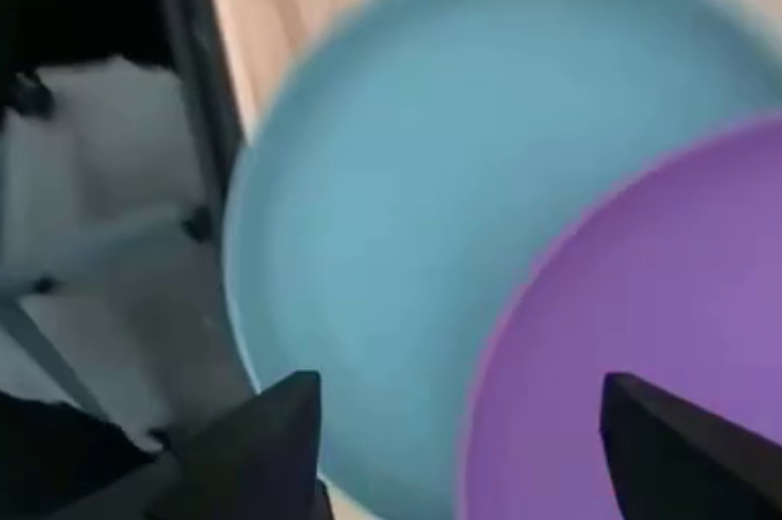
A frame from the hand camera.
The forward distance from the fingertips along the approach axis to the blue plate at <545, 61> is 11.9 centimetres.
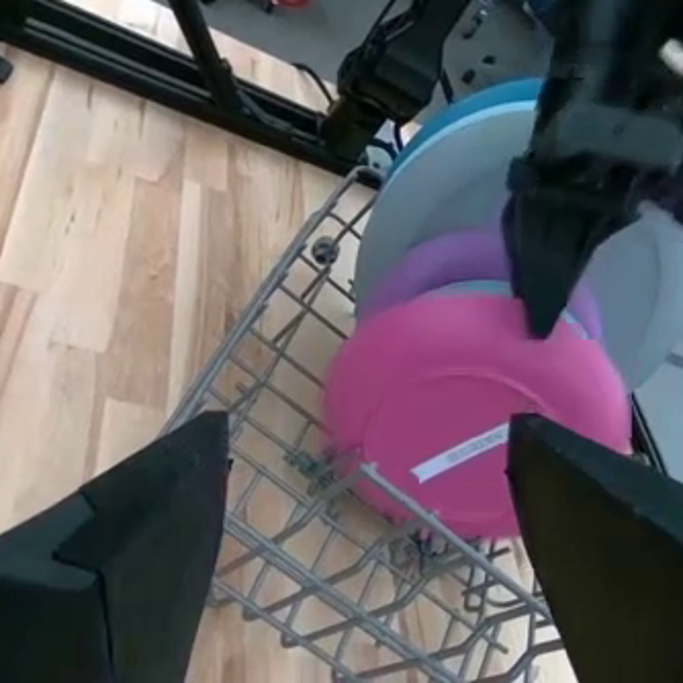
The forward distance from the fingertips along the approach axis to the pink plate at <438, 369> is 25.3 centimetres.
